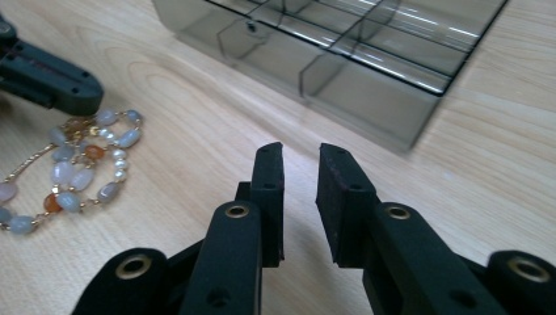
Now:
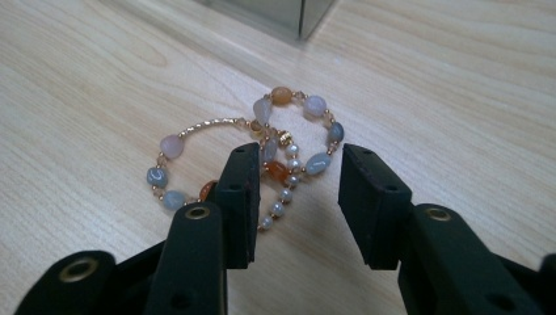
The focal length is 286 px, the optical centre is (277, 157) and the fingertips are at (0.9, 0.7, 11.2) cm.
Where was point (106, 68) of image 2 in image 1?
[203, 158]
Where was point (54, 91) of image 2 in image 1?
[152, 175]
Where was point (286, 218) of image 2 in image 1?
out of view
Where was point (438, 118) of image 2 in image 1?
out of view
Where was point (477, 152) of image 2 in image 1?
out of view
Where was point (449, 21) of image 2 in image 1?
out of view
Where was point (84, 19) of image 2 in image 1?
[189, 108]
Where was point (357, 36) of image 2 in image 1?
[466, 150]
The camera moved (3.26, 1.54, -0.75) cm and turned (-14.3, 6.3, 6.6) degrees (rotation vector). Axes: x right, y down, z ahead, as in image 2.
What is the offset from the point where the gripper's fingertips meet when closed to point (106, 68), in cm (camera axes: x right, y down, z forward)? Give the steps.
Same point in image 1: (203, 158)
Lens distortion: small
Without the rotation = (203, 158) rotated by (14.3, -6.3, -6.6) degrees = (162, 95)
Disparity in x = 162 − 106 = 56 px
Pixels from centre = 162 − 277 = -115 px
Depth = (focal length × move right − pixels from centre × move ahead) ÷ disparity = (286 × 3.26 − (-115) × (-0.75)) ÷ 56 = (932.36 − 86.25) ÷ 56 = 846.11 ÷ 56 = 15.1 cm
Right of the camera = (x − centre x) × depth ÷ focal length = (106 − 277) × 15.1 ÷ 286 = -9.0 cm
Down from the camera = (y − centre y) × depth ÷ focal length = (68 − 157) × 15.1 ÷ 286 = -4.7 cm
Offset = (right, down, depth) − fingertips = (-9.0, -4.7, 15.1) − (0.9, 0.7, 11.2) = (-9.9, -5.4, 3.9) cm
Between the fingers? no
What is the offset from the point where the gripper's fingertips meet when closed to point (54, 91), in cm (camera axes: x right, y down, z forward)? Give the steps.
Same point in image 1: (152, 175)
Lens distortion: small
Without the rotation = (152, 175) rotated by (14.3, -6.3, -6.6) degrees = (110, 119)
Disparity in x = 110 − 54 = 56 px
Pixels from centre = 110 − 277 = -167 px
Depth = (focal length × move right − pixels from centre × move ahead) ÷ disparity = (286 × 3.26 − (-167) × (-0.75)) ÷ 56 = (932.36 − 125.25) ÷ 56 = 807.11 ÷ 56 = 14.4 cm
Right of the camera ≈ -11.4 cm
Down from the camera ≈ -3.4 cm
Offset = (right, down, depth) − fingertips = (-11.4, -3.4, 14.4) − (0.9, 0.7, 11.2) = (-12.3, -4.1, 3.2) cm
Between the fingers? no
